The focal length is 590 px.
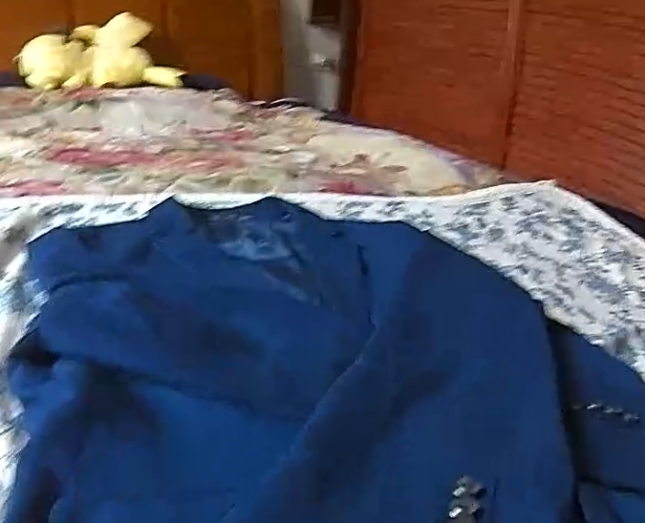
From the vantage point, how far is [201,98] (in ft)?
5.47

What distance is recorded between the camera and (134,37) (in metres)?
1.69

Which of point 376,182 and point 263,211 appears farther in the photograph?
point 376,182

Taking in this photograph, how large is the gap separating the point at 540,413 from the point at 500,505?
10.6 centimetres

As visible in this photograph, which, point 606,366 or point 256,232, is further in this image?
point 256,232

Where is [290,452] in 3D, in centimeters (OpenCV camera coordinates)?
(-1.4, 8.8, 26.3)

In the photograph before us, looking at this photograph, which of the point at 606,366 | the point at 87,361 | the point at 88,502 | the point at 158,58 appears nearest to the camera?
the point at 88,502

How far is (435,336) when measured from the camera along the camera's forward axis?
46.7cm

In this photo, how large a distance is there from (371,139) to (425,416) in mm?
968

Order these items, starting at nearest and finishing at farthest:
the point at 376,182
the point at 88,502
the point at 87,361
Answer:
the point at 88,502, the point at 87,361, the point at 376,182

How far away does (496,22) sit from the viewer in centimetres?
133.5

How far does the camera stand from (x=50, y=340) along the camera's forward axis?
331 mm

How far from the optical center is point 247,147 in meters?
1.23

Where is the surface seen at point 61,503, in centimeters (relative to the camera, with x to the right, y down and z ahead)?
(-10.5, 9.8, 20.8)

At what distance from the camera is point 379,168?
3.716 feet

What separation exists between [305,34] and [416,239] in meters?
1.79

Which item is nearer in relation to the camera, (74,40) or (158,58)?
(74,40)

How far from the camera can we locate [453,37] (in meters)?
1.49

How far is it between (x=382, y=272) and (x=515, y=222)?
0.37m

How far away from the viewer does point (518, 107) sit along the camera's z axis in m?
1.31

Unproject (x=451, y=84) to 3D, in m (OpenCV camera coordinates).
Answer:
(0.363, -0.481, 1.515)

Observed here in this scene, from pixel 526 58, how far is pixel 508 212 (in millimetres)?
580

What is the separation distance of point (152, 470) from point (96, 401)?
0.07m
